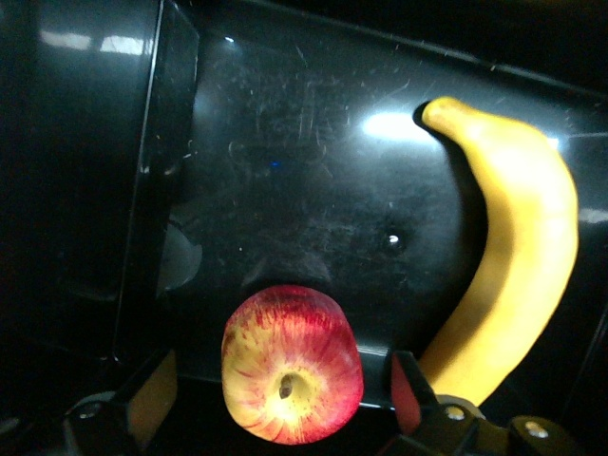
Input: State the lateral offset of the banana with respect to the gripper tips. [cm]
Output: Right: 11.5 centimetres
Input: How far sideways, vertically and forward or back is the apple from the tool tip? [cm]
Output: Right: 0.4 centimetres, up: 0.6 centimetres, back: 0.6 centimetres
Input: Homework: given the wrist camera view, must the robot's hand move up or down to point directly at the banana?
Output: Up
